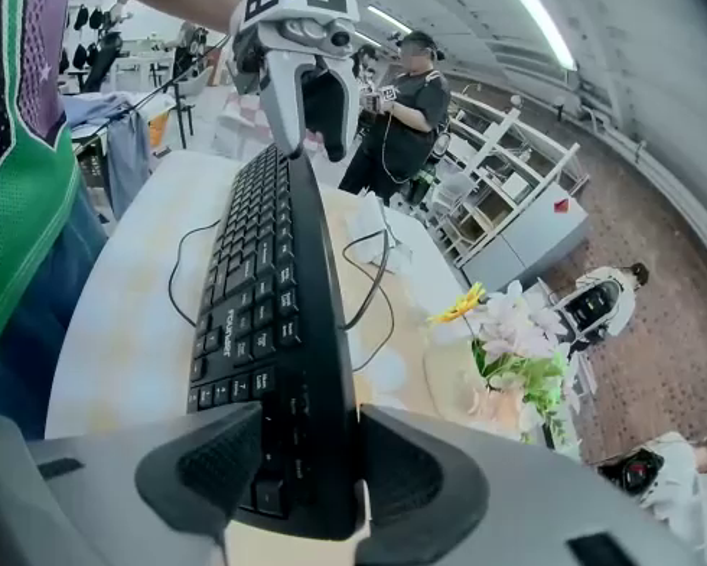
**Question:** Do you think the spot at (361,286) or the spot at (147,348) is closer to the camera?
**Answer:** The spot at (147,348)

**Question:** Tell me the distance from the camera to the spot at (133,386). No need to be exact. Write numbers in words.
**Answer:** Five inches

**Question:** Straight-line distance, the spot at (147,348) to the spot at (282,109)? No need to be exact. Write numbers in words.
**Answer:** Ten inches

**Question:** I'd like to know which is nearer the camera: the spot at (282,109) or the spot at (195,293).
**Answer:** The spot at (282,109)

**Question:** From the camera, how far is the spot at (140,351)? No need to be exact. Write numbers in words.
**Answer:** Five inches

